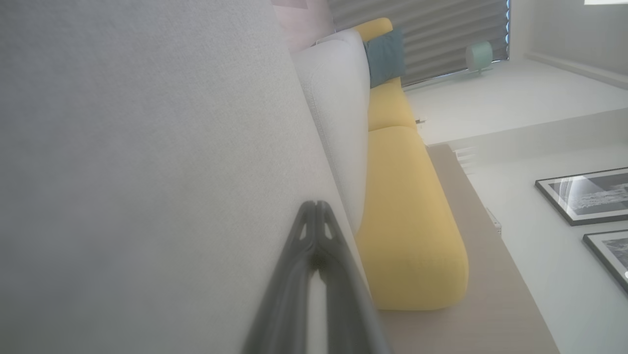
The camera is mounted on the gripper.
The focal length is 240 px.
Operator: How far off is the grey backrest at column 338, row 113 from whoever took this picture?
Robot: 71 centimetres, roughly.
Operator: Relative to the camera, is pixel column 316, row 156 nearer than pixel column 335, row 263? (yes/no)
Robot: no
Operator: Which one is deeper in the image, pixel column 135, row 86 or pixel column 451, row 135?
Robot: It would be pixel column 451, row 135.
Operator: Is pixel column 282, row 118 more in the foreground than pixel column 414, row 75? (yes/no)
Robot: yes
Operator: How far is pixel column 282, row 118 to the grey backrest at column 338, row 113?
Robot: Around 46 centimetres.
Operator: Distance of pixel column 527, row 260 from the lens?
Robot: 120 centimetres.
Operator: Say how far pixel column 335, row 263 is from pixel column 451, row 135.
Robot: About 219 centimetres.
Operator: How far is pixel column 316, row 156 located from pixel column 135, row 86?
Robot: The distance is about 27 centimetres.
